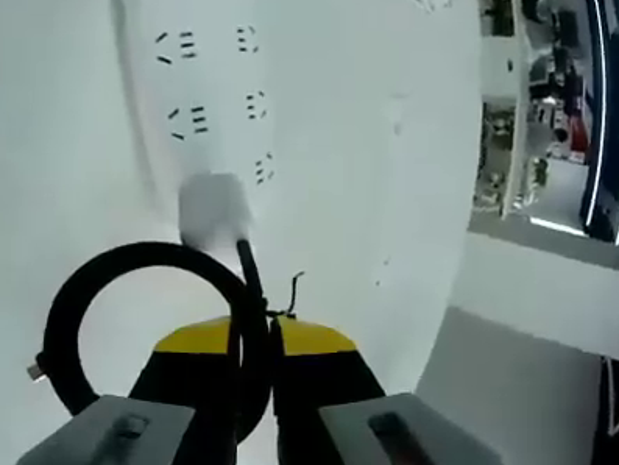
Q1. Which sits in front relative to the camera, the strip located at (208,53) or the spot at (64,234)?
A1. spot at (64,234)

Q2. What's the camera's distance to the spot at (498,390)? [mm]
A2. 2256

Q3. Which of these is closer to the viewer: the spot at (431,114) or the spot at (468,119)?
A3. spot at (431,114)

Q4. For the spot at (421,14) and the spot at (205,283), which is farther from the camera?
A4. spot at (421,14)

